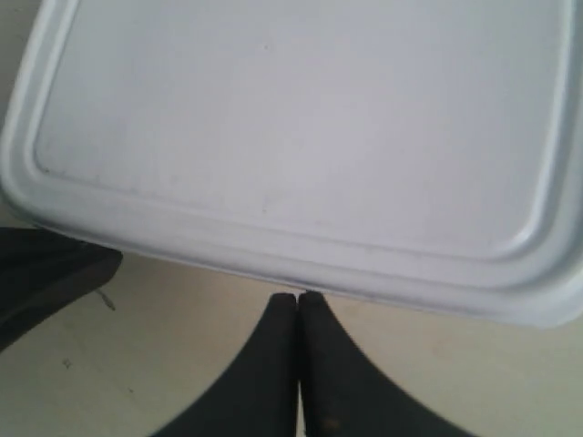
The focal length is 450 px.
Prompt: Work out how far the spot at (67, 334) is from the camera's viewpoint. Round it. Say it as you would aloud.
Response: twenty-one centimetres

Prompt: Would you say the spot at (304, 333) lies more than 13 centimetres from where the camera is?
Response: no

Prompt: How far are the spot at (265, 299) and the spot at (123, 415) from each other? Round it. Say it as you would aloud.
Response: eight centimetres

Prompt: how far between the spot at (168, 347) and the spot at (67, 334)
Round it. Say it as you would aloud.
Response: five centimetres

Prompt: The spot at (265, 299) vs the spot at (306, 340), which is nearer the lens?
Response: the spot at (306, 340)

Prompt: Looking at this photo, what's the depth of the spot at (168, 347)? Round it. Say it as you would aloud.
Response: nineteen centimetres

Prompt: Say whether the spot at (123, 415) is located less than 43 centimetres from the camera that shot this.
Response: yes

